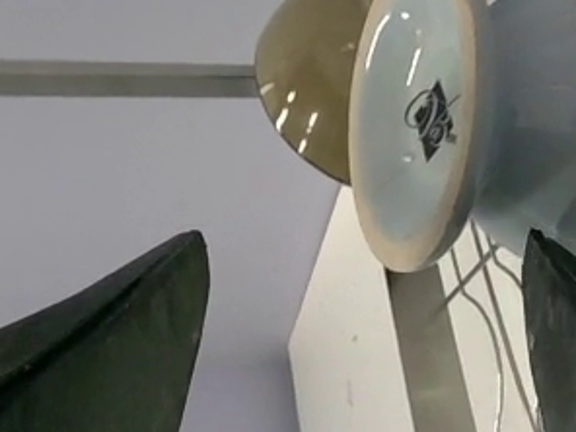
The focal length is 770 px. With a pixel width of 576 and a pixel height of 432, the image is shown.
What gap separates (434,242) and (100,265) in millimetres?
722

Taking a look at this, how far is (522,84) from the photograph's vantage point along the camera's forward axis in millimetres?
129

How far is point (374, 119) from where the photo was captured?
171 mm

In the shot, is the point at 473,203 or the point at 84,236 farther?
the point at 84,236

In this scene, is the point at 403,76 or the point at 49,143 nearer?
the point at 403,76

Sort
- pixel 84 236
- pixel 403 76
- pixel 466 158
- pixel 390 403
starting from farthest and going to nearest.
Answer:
pixel 84 236 → pixel 390 403 → pixel 403 76 → pixel 466 158

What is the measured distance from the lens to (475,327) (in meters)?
0.47

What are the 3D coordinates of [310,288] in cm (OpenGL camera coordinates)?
(2.8, -8.5, -91.4)

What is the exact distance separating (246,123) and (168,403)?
55.4 cm

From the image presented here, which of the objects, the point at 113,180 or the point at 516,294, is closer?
the point at 516,294

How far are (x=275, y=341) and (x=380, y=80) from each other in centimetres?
87.5

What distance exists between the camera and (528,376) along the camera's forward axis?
400 millimetres

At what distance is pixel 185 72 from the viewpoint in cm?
43.3

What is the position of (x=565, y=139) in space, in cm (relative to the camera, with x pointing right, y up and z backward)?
(4.8, 1.3, -12.7)

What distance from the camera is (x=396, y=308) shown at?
1.238 feet

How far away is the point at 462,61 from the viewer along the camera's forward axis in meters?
0.13

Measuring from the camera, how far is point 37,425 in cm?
8.6

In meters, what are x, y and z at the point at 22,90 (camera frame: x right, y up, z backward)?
(-0.141, 0.068, -0.426)

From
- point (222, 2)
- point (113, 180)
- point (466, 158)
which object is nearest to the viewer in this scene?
point (466, 158)

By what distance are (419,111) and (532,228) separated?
3.4 centimetres

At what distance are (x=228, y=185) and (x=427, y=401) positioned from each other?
424mm

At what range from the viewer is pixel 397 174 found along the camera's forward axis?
0.16 meters
